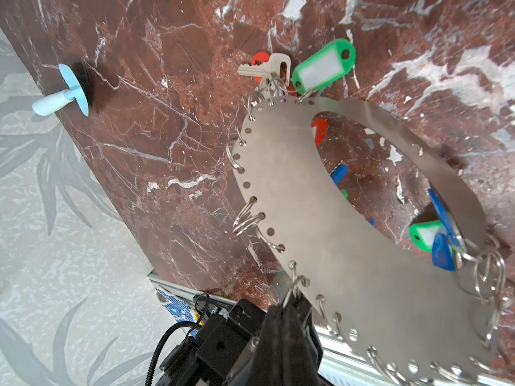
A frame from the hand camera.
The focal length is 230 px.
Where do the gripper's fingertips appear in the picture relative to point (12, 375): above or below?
above
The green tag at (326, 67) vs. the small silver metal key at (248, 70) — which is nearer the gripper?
the green tag
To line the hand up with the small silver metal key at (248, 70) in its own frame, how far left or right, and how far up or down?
2.3 cm left, 8.4 cm up
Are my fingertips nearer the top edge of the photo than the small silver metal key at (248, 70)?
no
